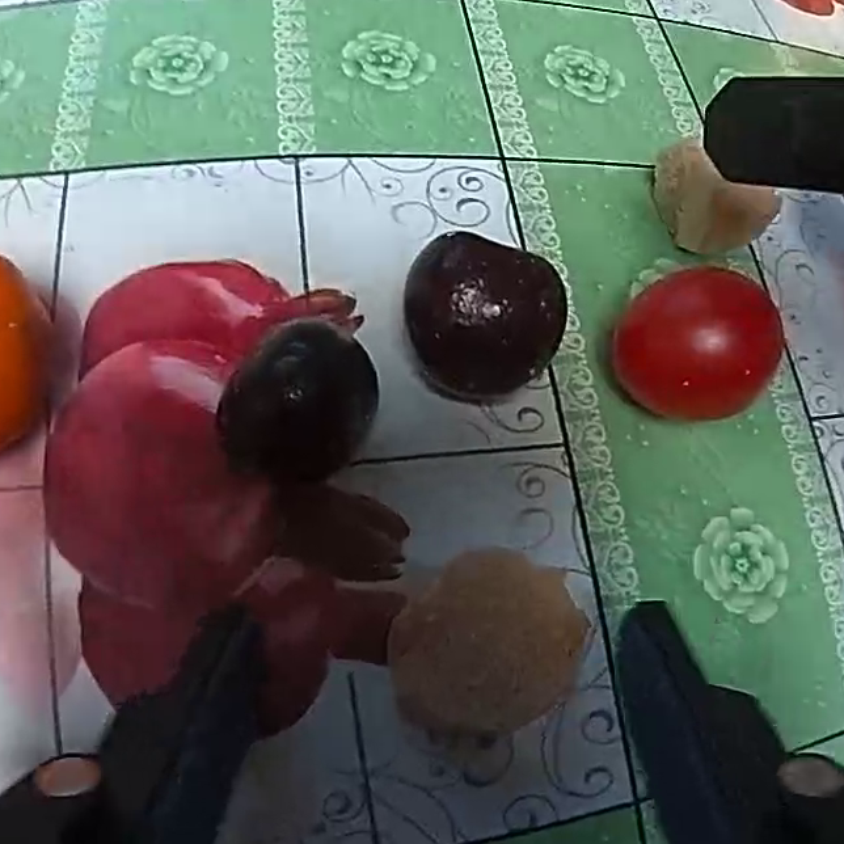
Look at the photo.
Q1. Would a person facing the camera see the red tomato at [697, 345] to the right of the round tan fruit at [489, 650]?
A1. No

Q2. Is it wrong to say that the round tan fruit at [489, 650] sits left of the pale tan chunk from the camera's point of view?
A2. No

